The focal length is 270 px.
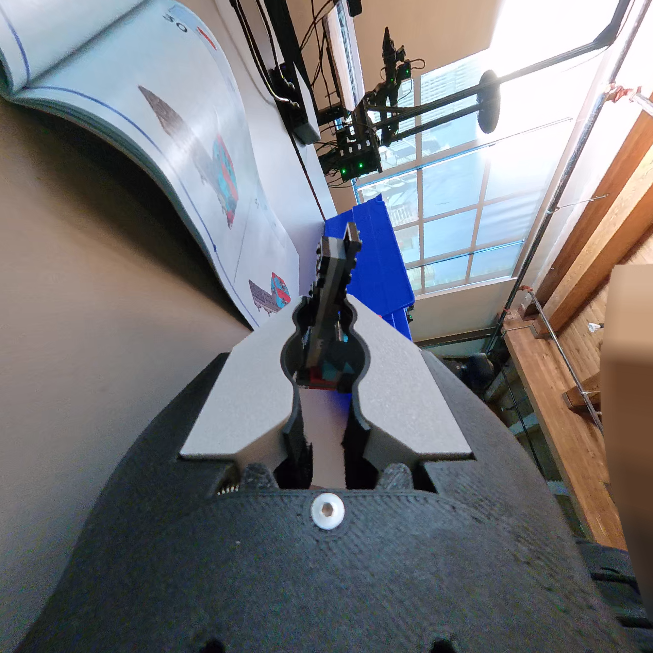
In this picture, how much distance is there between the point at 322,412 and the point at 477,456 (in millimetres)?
210

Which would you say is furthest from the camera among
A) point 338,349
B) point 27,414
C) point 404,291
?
point 404,291

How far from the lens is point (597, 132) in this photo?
2485 mm

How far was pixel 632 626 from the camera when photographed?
25.9 centimetres

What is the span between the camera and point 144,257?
0.102 metres

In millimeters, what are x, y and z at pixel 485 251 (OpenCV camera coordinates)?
(2285, -1078, 3937)

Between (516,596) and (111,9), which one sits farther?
(111,9)

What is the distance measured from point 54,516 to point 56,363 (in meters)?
0.036

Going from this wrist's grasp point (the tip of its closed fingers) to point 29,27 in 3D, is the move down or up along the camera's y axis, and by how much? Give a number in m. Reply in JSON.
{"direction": "up", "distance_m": 0.057}

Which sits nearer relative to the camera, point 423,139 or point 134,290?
point 134,290

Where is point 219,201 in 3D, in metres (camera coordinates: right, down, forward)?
(-0.051, -0.060, 0.131)

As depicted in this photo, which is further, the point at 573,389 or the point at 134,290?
the point at 573,389

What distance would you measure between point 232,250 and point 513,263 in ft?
16.627

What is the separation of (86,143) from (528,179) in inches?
156.99

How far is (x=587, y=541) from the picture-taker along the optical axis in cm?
37.2

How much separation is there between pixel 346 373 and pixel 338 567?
97mm

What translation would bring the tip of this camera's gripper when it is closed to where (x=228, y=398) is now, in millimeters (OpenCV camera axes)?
(-28, 36, -75)

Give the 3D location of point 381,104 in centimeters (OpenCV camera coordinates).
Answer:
(31.4, -127.9, 157.6)

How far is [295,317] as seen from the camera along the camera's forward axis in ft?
0.375

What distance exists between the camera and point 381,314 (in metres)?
0.265

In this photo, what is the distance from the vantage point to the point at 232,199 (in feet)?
0.493

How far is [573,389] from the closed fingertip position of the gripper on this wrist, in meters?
5.416

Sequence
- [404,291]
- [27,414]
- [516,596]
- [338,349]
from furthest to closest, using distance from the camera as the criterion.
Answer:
[404,291]
[338,349]
[27,414]
[516,596]

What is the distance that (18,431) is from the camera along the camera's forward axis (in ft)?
0.200

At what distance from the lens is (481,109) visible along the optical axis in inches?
83.48

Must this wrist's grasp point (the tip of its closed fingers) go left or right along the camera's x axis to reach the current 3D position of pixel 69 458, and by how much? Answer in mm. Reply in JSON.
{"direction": "left", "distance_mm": 65}

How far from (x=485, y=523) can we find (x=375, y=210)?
43.0 centimetres
